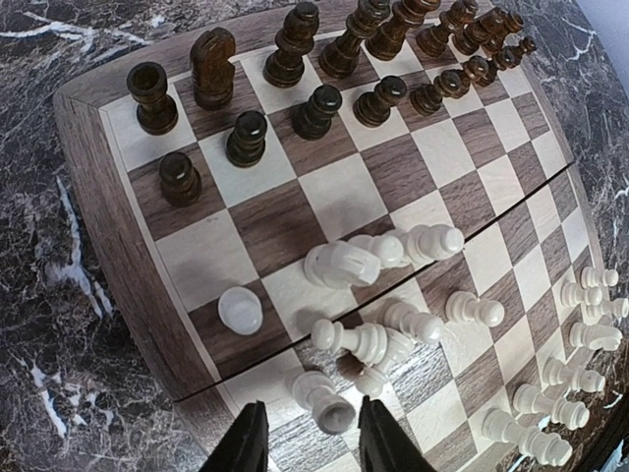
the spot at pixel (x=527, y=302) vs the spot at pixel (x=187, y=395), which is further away spot at pixel (x=527, y=302)
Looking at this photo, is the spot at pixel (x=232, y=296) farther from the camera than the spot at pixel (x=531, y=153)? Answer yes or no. no
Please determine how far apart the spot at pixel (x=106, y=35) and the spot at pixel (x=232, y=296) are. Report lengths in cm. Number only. 15.8
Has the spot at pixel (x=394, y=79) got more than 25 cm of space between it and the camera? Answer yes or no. no
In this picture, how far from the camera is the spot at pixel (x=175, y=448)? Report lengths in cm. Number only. 13.4
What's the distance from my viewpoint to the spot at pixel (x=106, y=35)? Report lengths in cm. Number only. 14.0
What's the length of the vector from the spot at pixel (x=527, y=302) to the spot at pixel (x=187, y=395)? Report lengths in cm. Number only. 18.1
